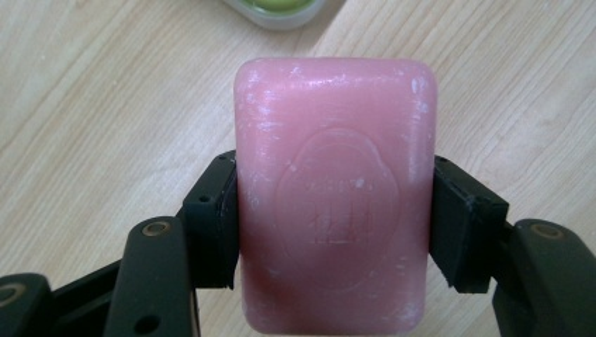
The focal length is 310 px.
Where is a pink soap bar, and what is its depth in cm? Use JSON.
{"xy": [336, 114], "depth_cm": 6.7}
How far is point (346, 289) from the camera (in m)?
0.07
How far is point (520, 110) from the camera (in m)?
0.16
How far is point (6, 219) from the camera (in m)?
0.17
